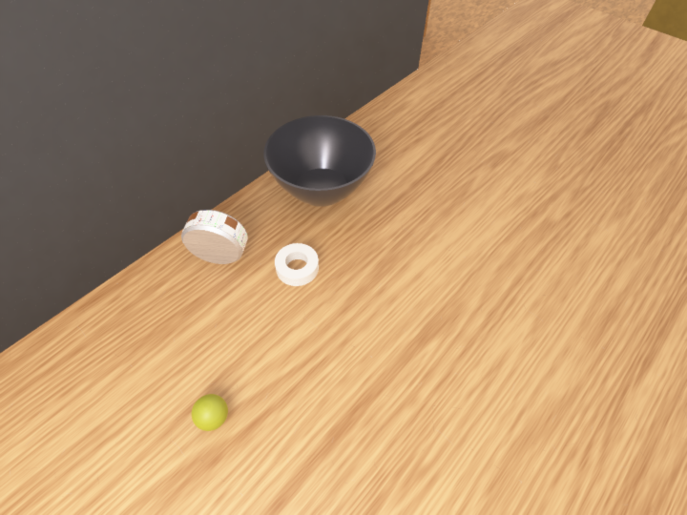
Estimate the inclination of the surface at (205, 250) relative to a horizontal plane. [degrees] 90 degrees
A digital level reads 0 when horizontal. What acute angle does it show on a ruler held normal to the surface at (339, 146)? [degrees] 30 degrees
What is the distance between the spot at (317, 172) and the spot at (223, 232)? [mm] 234 millimetres
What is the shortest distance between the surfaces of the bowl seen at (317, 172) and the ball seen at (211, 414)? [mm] 294 millimetres
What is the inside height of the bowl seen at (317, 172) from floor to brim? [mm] 76 millimetres
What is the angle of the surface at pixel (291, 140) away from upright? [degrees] 24 degrees
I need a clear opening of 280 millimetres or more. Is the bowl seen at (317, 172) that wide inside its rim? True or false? false
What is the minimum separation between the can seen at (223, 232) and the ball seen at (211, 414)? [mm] 192 millimetres
